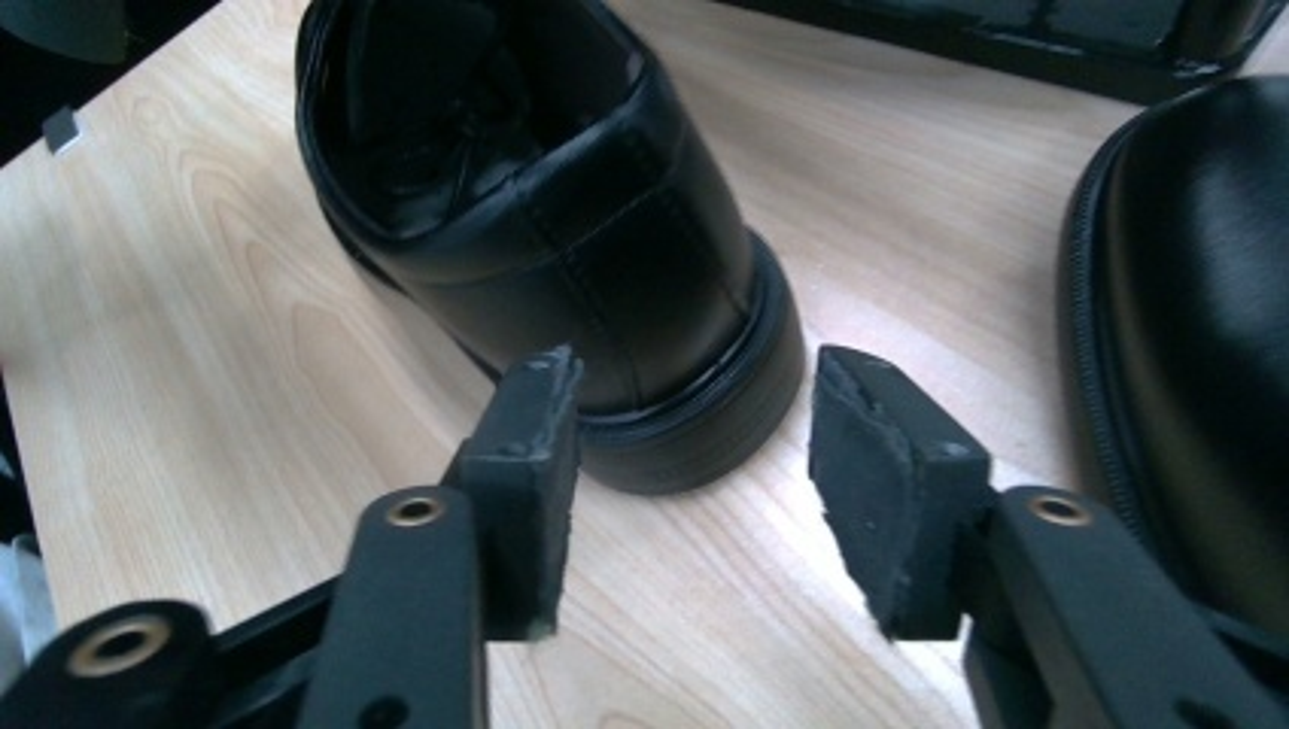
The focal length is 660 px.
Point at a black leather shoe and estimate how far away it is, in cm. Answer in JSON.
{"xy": [524, 198], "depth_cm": 11.1}
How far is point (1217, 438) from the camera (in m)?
0.115
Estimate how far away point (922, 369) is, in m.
0.177
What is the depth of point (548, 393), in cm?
8.3
